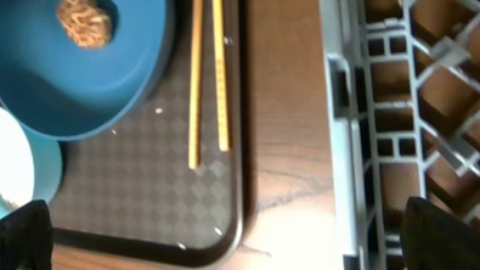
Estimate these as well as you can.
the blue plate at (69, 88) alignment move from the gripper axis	left by 6.1 inches, down by 3.4 inches
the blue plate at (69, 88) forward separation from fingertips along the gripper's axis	10.7 inches
